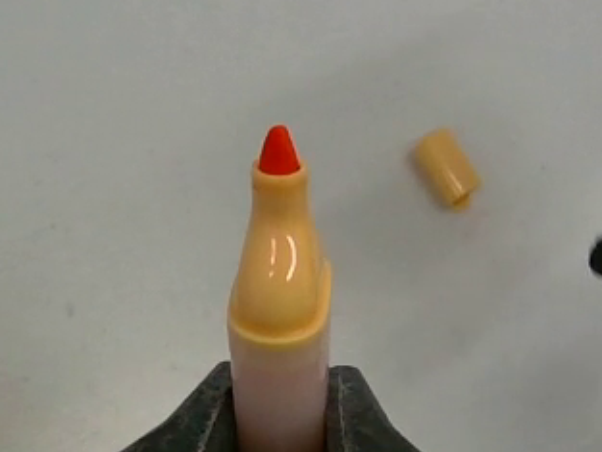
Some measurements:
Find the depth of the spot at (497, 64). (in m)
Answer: 0.48 meters
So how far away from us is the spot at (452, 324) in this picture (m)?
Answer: 0.40 meters
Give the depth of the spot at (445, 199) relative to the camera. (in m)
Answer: 0.43 meters
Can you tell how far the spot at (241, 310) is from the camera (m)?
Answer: 0.10 meters
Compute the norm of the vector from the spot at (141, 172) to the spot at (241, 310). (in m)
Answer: 0.29 meters
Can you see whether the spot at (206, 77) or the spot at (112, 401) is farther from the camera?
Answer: the spot at (206, 77)
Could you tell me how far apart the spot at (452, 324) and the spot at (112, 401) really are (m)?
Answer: 0.18 meters
